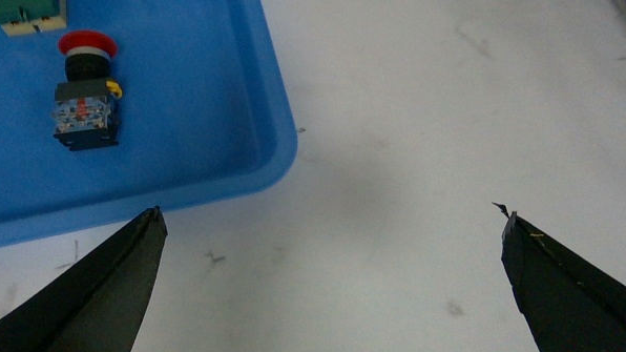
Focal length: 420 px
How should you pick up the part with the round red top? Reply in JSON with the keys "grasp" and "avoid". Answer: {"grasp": "close the fingers gently on the sides of the square body", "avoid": "pressing down on the round top"}
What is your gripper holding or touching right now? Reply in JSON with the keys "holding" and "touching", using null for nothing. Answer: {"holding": null, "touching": null}
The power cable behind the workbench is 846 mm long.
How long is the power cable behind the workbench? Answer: 846 mm
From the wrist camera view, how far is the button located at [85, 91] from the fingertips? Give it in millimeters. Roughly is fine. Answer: approx. 222 mm
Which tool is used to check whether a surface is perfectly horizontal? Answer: A spirit level
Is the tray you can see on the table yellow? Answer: No, the tray is blue.
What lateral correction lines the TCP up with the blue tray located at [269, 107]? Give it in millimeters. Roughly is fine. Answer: 22 mm left
